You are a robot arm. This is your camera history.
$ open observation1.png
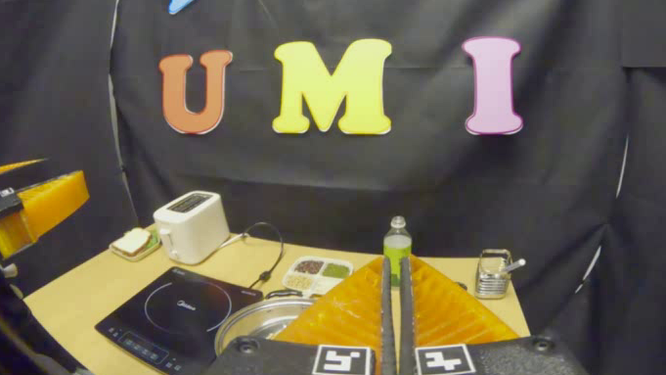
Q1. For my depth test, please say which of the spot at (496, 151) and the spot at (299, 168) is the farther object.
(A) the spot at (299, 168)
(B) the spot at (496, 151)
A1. A

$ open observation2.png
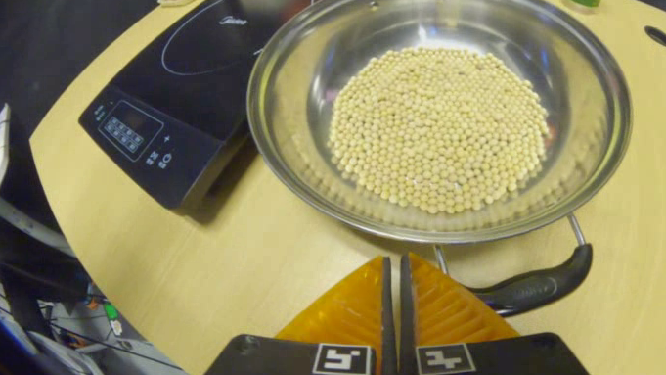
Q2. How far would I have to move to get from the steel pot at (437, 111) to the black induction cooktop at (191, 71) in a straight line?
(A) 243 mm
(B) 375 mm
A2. A

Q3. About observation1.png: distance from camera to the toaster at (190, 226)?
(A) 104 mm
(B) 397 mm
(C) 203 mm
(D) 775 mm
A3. D

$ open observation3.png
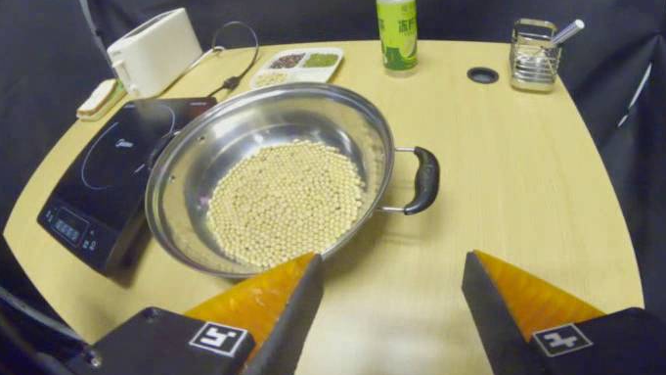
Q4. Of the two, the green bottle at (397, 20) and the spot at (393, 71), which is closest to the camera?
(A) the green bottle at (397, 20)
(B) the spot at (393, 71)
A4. A

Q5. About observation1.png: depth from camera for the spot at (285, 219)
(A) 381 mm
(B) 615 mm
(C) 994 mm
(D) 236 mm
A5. C

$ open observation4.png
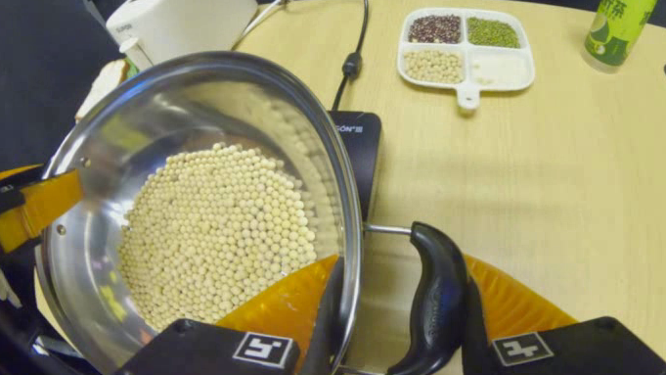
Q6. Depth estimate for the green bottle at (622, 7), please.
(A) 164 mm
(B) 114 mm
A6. A

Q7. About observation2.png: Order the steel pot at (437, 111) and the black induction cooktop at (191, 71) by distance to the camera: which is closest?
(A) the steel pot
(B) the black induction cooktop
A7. A

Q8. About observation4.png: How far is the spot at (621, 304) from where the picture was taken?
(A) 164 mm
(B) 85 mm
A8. A

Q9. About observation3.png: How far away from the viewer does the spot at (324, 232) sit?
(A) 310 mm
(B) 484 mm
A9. A

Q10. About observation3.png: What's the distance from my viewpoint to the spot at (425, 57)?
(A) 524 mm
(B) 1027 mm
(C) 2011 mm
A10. A

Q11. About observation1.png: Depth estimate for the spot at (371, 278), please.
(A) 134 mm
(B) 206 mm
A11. A

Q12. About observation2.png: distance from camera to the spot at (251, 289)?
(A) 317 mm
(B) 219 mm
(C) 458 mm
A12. B

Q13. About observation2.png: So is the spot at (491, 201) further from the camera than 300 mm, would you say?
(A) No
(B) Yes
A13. A

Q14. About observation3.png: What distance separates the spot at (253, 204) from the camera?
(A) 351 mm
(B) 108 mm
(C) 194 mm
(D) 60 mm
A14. A

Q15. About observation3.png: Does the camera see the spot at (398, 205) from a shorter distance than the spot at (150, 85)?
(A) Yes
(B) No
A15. A

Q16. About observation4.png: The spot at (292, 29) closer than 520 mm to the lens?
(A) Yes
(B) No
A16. A

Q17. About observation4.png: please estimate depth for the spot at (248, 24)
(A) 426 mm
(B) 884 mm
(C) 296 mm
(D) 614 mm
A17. A

